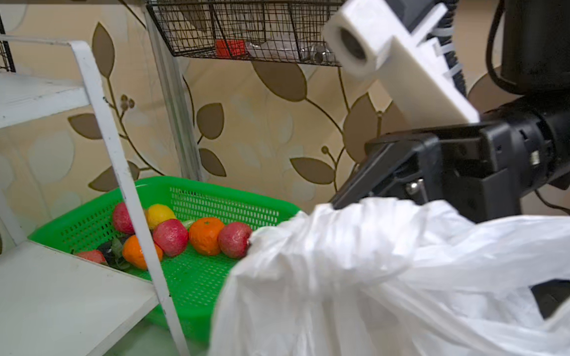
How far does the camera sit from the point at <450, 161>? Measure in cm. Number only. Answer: 16.1
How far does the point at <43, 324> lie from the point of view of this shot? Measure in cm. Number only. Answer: 30.3
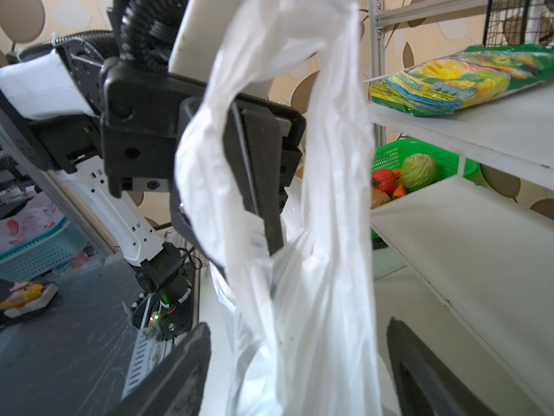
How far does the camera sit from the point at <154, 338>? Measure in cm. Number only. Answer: 51.7
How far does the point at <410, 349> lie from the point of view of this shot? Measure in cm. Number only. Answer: 7.5
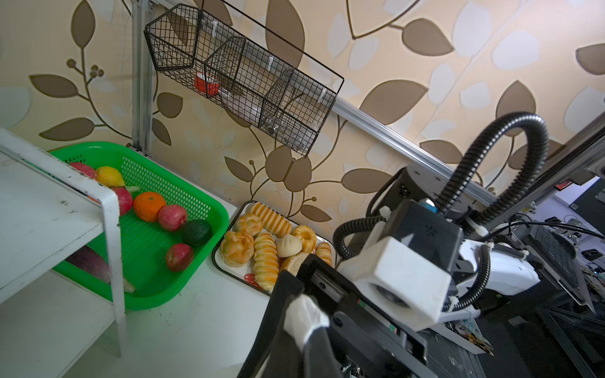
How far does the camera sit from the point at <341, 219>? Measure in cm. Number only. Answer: 71.2
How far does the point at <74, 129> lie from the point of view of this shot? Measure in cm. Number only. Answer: 50.2
